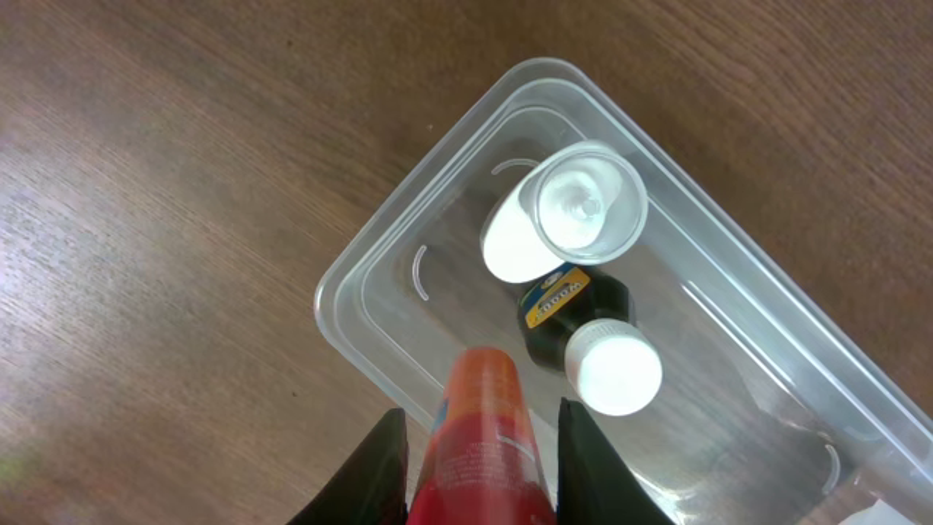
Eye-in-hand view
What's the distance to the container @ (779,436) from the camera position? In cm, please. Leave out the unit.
28.5
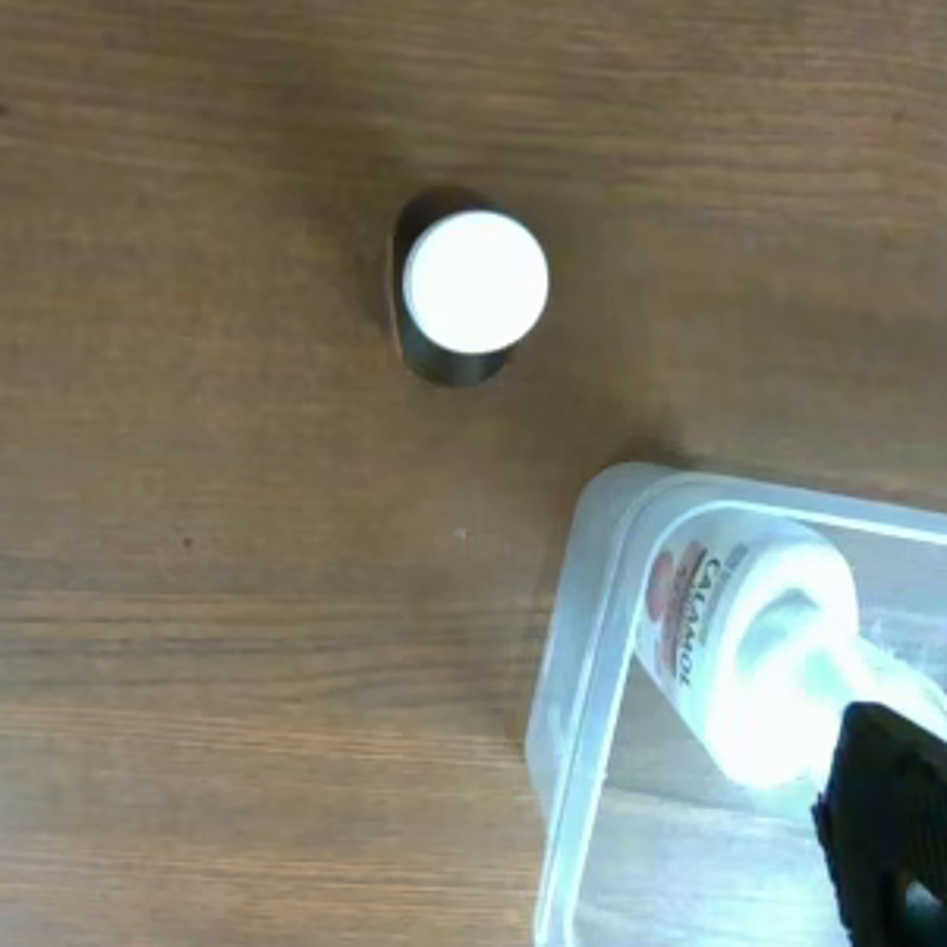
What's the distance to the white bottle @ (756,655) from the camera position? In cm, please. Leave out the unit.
23.0
